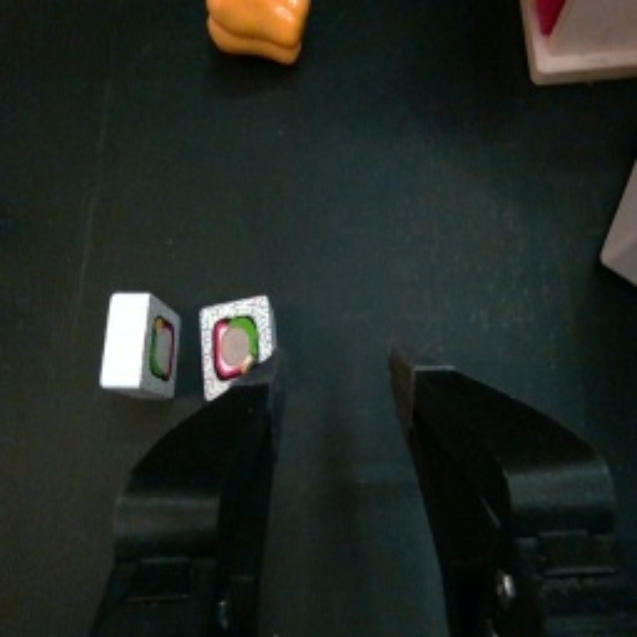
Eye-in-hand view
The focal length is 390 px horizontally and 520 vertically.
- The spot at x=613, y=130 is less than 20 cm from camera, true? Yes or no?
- No.
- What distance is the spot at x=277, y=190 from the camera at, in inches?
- Around 9.9 in.
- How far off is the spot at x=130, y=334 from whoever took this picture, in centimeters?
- Around 19.3 cm.
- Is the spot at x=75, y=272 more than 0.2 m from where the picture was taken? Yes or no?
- Yes.
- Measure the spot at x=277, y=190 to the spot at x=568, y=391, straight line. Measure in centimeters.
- Around 19.2 cm.
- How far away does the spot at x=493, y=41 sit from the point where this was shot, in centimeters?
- Around 27.0 cm.
